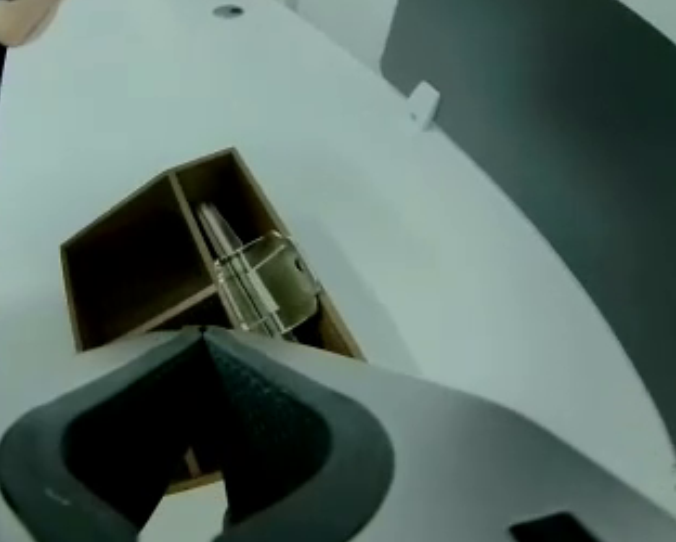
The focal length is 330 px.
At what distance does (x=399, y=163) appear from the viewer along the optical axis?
41.5 centimetres

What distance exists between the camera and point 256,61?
1.454 ft

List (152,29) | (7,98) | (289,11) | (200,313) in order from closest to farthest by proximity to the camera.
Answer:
1. (200,313)
2. (7,98)
3. (152,29)
4. (289,11)

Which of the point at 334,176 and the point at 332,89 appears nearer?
the point at 334,176

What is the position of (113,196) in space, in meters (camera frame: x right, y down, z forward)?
(-0.245, -0.073, 0.299)

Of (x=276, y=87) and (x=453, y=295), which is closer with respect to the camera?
(x=453, y=295)

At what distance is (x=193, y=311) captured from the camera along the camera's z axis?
0.647 ft

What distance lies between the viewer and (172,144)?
34.5cm

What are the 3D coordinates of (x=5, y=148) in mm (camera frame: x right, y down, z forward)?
(-449, -143, 270)

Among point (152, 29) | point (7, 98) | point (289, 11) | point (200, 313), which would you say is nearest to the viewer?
point (200, 313)

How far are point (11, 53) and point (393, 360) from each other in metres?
0.837

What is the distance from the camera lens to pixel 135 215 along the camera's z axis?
8.43 inches

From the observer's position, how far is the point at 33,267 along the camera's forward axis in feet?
0.805

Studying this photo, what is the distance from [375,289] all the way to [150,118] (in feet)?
1.158

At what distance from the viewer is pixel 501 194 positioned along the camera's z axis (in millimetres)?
433

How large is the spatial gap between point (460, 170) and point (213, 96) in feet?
1.156

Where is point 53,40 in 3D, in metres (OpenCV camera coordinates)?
(-0.541, -0.443, 0.362)

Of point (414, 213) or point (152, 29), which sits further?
point (152, 29)

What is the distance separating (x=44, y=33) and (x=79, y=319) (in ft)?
2.252

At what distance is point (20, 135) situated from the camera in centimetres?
28.3

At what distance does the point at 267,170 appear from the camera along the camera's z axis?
364mm

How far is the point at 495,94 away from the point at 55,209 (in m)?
0.527

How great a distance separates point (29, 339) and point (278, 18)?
67.2 cm
